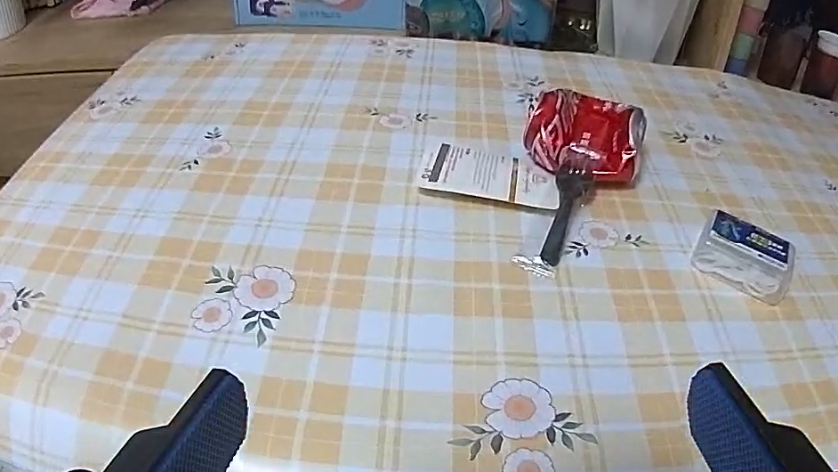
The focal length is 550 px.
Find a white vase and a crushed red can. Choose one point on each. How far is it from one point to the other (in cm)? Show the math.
White vase: at (647, 12), depth ≈ 69.2 cm
Crushed red can: at (568, 125), depth ≈ 46.0 cm
Gap across the image ≈ 25.9 cm
Depth gap = 69.2 - 46.0 = 23.2 cm
Straight-line distance = √(gap across the image² + depth gap²) = √(25.9² + 23.2²) = 34.8 cm
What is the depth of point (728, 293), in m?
0.367
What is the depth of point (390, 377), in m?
0.293
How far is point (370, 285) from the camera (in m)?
0.347
